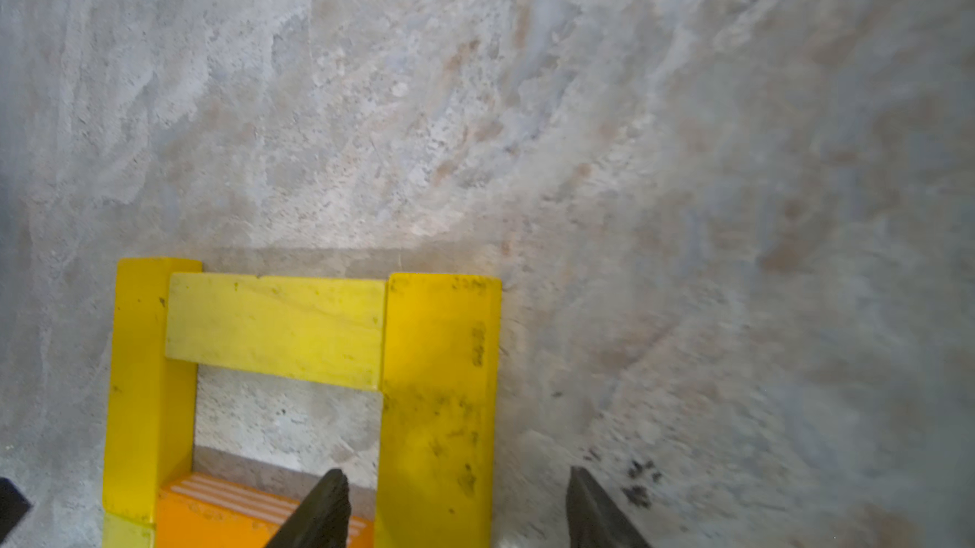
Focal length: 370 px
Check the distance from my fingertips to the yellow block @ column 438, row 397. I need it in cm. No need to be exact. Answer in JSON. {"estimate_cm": 2}
